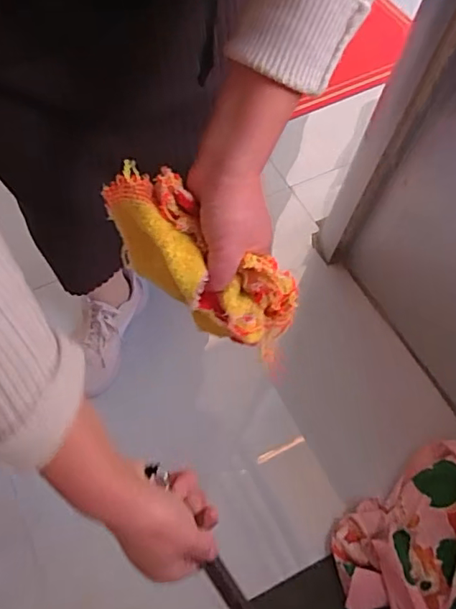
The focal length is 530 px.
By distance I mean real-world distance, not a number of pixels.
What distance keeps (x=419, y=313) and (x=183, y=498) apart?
769 mm

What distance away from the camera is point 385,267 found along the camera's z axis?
1.030 m

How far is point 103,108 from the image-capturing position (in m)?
0.560

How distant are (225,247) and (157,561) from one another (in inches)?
9.68

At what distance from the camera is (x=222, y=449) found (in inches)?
83.73

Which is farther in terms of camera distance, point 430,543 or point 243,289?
point 430,543

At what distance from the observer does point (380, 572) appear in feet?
2.863

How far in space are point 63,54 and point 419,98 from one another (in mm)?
497

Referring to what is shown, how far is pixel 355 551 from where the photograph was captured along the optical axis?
0.898 m

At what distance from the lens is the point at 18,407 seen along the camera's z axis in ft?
1.050

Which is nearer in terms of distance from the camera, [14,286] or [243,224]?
[14,286]

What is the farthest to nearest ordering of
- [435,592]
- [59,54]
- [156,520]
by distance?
[435,592], [59,54], [156,520]

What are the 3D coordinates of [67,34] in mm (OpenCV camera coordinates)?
(-165, -277, 515)

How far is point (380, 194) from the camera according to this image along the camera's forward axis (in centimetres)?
93.3

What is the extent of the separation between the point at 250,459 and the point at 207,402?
28.6 cm

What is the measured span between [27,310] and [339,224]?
833 mm

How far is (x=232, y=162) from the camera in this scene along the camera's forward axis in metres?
0.389

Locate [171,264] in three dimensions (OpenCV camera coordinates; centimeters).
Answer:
(-4.5, -3.2, 41.6)

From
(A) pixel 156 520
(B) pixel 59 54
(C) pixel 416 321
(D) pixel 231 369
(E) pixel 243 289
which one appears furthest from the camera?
(D) pixel 231 369

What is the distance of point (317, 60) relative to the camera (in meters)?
0.356

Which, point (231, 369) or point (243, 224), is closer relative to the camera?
point (243, 224)

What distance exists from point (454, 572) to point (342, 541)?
0.553ft

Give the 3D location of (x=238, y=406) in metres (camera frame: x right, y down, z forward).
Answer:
(0.038, 0.414, 2.213)
